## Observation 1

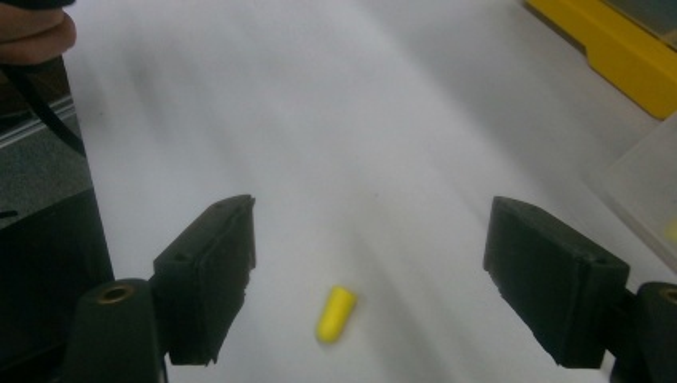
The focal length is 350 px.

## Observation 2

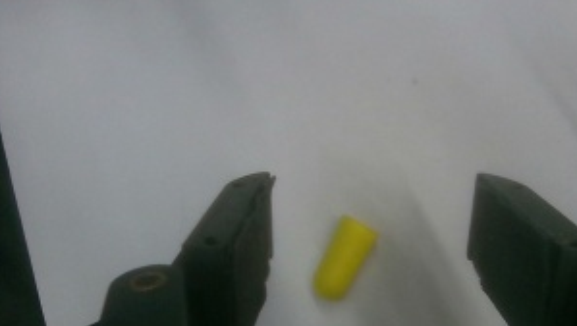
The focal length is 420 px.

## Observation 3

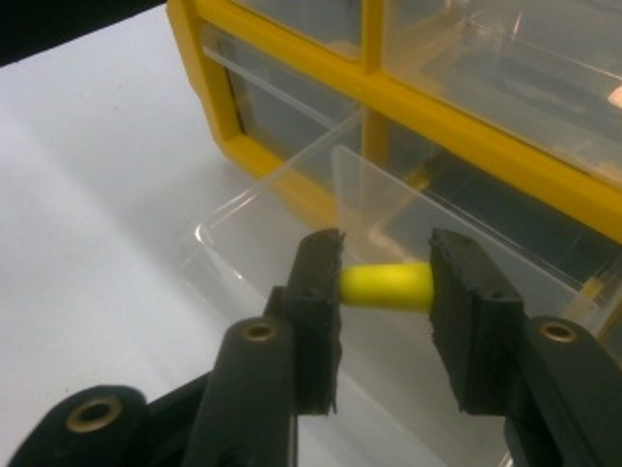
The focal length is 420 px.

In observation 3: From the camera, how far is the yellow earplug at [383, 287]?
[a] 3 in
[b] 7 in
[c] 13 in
a
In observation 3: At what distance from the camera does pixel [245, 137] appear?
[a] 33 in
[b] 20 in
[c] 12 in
c
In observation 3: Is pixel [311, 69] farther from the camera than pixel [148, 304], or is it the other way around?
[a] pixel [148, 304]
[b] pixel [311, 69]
a
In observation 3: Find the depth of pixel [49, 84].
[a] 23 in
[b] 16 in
b
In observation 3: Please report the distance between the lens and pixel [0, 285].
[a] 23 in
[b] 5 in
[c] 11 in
c
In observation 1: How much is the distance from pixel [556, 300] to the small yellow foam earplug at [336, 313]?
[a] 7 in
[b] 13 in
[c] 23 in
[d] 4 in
d
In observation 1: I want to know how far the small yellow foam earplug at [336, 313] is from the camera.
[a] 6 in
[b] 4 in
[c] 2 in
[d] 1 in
a
